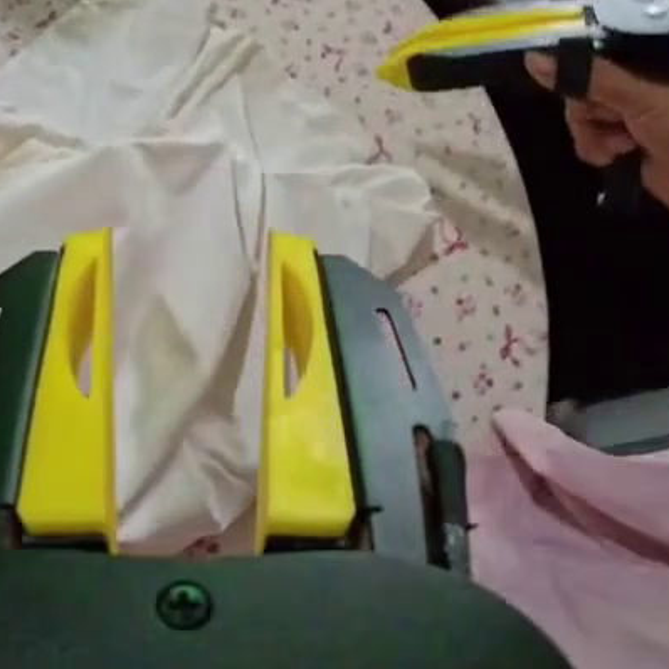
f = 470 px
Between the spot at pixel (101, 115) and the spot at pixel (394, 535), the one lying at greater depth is the spot at pixel (101, 115).
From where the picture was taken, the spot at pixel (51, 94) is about 10.0 inches away.
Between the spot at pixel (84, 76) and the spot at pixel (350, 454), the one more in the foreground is the spot at pixel (350, 454).
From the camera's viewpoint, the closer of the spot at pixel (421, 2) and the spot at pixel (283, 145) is the spot at pixel (283, 145).
